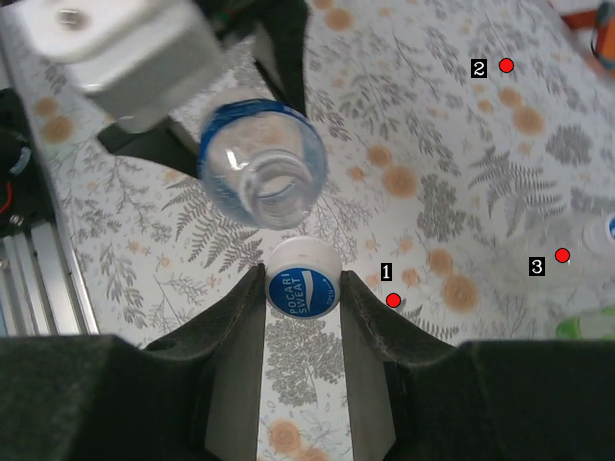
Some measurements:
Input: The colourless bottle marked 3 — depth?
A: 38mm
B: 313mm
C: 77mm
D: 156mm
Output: B
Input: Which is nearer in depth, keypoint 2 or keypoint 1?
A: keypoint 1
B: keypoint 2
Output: A
